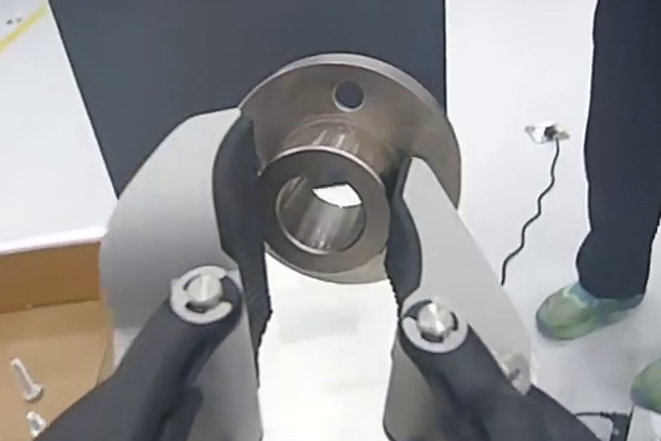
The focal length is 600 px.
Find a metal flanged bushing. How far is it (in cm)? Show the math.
Location: (341, 126)
Edges: (337, 55), (377, 280)
Apparent span = sqrt((377 - 337)^2 + (280 - 55)^2) = 229 px
True span: about 5.3 cm
Depth = focal length * true span / apparent span = 600 * 5.3 / 229 = 13.9 cm
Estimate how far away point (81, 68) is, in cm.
115.1
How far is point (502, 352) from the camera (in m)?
0.086
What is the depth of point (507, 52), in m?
2.881
